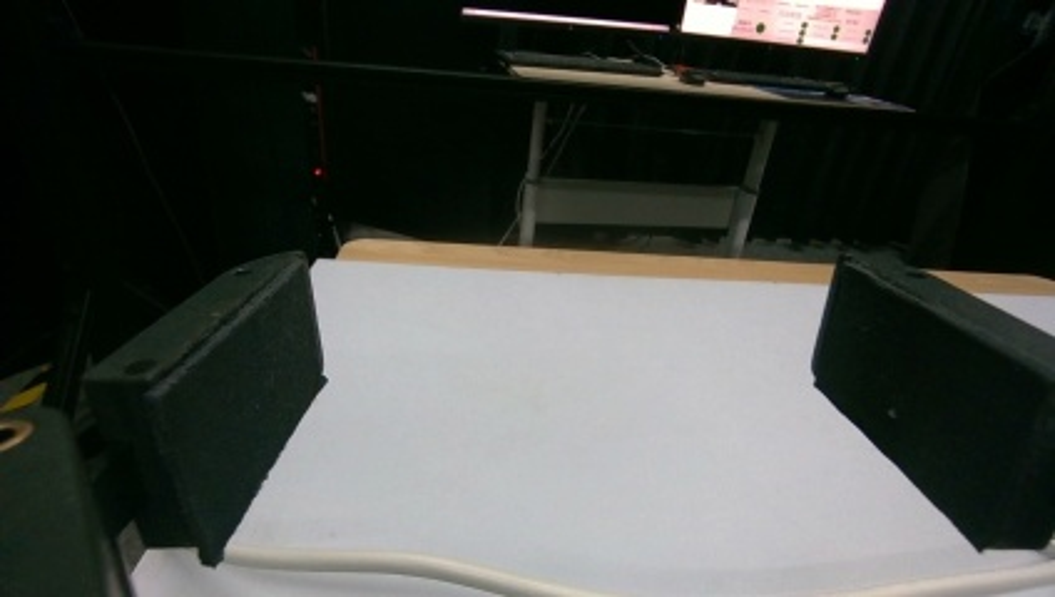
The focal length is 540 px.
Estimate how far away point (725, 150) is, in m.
2.235
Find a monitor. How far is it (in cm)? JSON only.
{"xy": [812, 23], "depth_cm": 158.9}
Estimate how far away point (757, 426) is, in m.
0.317
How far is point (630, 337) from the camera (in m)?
0.394
